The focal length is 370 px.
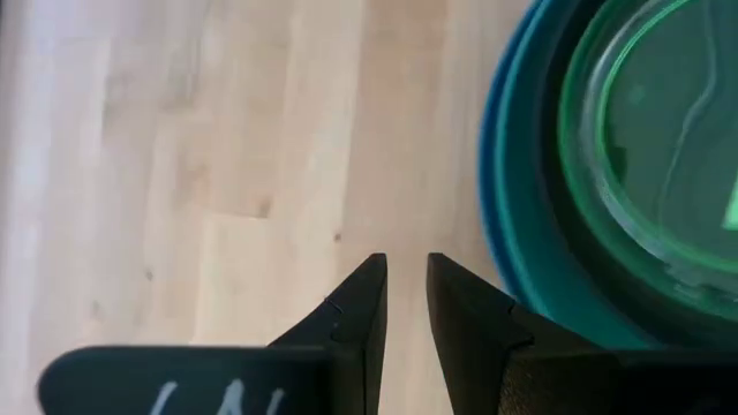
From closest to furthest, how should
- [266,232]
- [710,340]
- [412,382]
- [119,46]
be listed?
[710,340] → [412,382] → [266,232] → [119,46]

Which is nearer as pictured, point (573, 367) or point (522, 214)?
point (573, 367)

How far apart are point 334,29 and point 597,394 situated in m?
0.23

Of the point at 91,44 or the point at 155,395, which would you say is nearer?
the point at 155,395

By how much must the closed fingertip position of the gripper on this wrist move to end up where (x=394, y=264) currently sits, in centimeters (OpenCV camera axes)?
(0.2, 1.0, 9.6)

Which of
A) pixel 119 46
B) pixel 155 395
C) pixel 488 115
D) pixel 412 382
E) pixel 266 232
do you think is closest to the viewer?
pixel 155 395

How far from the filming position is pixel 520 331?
0.06 m

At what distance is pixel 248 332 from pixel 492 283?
0.479 ft

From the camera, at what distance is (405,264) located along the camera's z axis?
20.4 cm

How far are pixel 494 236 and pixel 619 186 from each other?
2.15 inches

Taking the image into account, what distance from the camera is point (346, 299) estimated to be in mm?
75

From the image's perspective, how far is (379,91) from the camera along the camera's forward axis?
211 mm

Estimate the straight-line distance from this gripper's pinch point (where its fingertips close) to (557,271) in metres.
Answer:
0.07

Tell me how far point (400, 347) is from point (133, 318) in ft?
0.59

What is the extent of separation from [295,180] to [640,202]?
0.17 m

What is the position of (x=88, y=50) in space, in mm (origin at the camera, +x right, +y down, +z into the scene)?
(-203, -115, 264)

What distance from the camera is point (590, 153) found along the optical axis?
6.06 inches

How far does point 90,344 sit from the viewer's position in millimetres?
254

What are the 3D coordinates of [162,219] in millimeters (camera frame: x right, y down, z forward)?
(-138, 5, 244)

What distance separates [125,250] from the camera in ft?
0.82

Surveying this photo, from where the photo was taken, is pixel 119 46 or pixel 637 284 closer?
pixel 637 284

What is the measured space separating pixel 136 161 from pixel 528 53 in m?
0.25

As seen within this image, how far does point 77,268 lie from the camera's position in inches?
10.20

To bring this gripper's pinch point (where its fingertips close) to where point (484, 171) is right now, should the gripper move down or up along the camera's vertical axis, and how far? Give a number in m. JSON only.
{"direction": "up", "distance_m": 0.038}

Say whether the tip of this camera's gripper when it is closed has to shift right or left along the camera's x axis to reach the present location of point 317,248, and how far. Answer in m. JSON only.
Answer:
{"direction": "left", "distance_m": 0.042}

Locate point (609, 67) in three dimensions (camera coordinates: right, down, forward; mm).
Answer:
(100, -61, 156)

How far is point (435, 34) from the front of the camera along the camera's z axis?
20.5 centimetres
